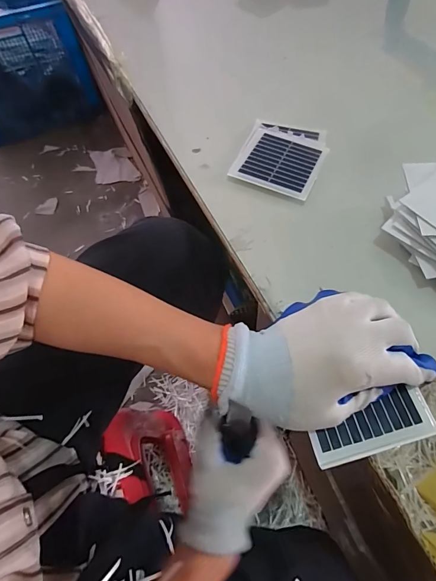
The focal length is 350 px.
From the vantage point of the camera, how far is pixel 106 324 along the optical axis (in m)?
0.267

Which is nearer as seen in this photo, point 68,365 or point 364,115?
point 68,365

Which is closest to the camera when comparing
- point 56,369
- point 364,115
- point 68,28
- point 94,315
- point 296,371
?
point 296,371

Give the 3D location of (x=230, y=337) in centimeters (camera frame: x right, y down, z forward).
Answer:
(1.2, 3.3, 27.5)

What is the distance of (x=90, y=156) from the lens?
1553 millimetres

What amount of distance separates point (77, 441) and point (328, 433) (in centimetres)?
28.5

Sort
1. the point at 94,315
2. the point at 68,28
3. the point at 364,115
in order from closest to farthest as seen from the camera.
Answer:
1. the point at 94,315
2. the point at 364,115
3. the point at 68,28

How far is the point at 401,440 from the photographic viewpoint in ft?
0.843

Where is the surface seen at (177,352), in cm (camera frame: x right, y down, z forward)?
(-2.7, 4.2, 26.5)

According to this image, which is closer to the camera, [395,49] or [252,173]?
[252,173]

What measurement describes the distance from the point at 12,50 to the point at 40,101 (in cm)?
21.2

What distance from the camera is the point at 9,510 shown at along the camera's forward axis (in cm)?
26.5

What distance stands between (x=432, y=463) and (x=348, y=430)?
0.545 meters

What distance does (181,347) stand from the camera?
264 millimetres

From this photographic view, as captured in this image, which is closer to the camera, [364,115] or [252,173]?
[252,173]

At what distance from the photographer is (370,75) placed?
0.927 meters

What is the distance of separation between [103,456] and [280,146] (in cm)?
47.6

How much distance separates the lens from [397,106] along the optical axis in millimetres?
930

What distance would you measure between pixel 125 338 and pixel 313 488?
2.690 ft

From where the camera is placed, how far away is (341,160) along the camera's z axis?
113.7cm

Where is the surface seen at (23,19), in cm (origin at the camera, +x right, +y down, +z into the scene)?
(-74.5, -105.5, 127.1)

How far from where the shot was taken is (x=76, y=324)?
10.79 inches

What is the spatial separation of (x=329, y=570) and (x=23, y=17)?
1.823 meters
